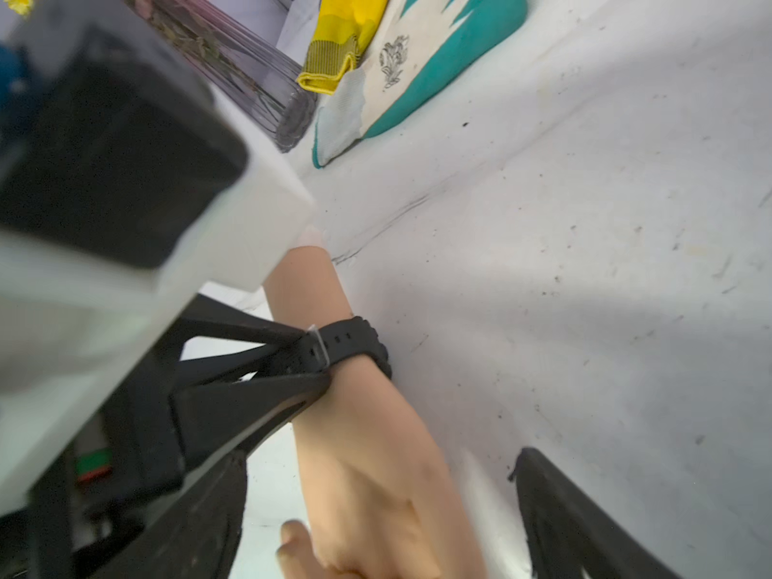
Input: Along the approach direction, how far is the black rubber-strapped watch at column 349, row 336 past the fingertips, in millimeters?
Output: 76
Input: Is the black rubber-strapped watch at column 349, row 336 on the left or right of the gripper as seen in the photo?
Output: left
